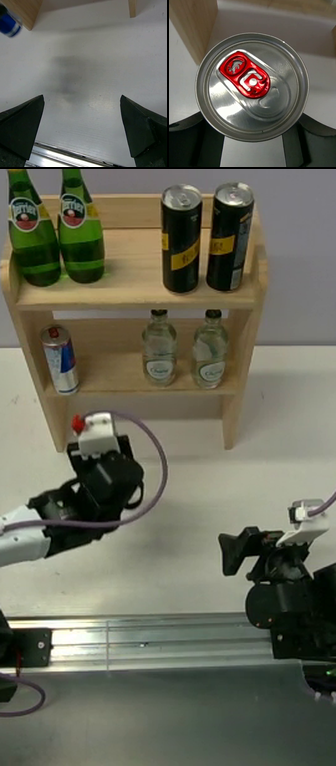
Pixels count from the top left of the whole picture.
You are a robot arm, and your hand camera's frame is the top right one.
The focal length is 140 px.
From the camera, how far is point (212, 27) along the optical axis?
1.331ft

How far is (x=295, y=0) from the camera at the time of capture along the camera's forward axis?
17.0 cm

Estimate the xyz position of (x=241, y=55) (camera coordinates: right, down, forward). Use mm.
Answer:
(-6, -17, 86)

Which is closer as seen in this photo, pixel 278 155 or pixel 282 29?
pixel 278 155

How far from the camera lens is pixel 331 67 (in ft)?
1.27

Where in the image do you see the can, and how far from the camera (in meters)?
(252, 86), 0.080 meters

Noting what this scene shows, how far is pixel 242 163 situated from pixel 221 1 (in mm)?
454

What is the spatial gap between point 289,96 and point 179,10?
0.22 meters

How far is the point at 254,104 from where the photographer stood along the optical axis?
8.0cm

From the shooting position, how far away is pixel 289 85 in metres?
0.08

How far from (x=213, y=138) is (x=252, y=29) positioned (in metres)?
0.37

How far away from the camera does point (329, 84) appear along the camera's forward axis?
1.205 feet

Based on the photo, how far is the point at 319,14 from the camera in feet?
0.57

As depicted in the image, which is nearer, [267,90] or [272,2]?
[267,90]

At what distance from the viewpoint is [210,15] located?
0.37 m

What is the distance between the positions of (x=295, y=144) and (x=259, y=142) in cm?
24.3

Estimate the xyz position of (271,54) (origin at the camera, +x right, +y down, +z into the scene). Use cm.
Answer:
(1.2, -1.8, 8.8)

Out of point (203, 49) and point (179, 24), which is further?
point (203, 49)
